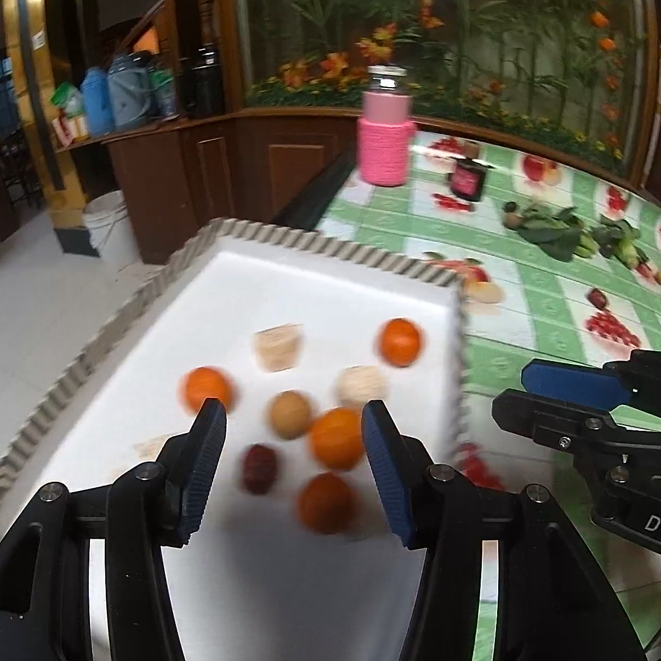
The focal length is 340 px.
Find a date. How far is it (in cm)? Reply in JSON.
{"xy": [260, 467], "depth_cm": 16.0}
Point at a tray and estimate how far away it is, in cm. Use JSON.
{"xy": [330, 277], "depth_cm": 28.9}
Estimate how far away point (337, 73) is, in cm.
100.4
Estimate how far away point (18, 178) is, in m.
2.620
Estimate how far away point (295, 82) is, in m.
1.084
